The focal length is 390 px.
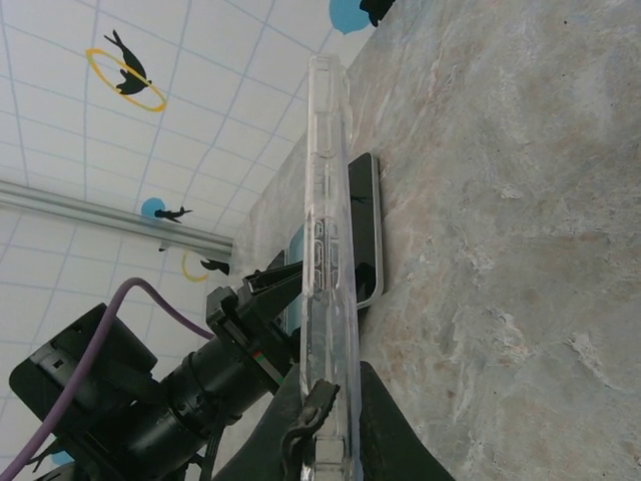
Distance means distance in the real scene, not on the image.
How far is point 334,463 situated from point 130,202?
0.771m

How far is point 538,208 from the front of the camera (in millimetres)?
196

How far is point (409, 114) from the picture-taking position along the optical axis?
327mm

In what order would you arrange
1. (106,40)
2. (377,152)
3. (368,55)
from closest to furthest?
(377,152)
(368,55)
(106,40)

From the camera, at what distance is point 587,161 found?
180mm

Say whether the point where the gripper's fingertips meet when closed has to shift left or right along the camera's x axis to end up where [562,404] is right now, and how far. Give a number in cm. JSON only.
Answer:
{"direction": "right", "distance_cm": 9.8}

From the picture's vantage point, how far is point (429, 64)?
31.7 cm

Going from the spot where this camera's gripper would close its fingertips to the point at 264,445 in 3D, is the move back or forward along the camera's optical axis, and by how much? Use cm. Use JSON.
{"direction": "back", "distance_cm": 3.6}

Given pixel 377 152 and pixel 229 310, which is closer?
pixel 229 310

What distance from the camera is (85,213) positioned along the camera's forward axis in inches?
28.43

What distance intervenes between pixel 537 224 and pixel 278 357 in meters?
0.176

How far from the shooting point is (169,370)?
70.1 cm

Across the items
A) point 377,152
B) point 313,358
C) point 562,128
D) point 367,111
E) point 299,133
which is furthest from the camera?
point 299,133

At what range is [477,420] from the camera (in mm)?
198

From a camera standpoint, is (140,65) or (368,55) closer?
(368,55)

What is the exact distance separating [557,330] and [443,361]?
0.072m

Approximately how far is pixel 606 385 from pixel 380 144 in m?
0.259

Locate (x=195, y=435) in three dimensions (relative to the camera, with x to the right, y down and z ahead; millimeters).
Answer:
(-86, 130, 260)

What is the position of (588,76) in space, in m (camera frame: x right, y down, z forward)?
(0.129, -0.080, 0.190)

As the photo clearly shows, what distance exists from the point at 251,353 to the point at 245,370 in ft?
0.046

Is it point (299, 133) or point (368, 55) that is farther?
point (299, 133)

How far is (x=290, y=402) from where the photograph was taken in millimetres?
72

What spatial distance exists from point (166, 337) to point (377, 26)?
61.6 cm

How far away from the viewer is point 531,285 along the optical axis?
0.624 feet

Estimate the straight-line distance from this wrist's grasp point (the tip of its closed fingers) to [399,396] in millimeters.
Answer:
178

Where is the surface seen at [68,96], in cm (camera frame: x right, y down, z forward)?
(-35.0, -19.7, 53.0)

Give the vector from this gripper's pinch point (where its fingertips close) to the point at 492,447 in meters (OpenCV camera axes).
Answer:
(0.079, 0.065, 0.092)
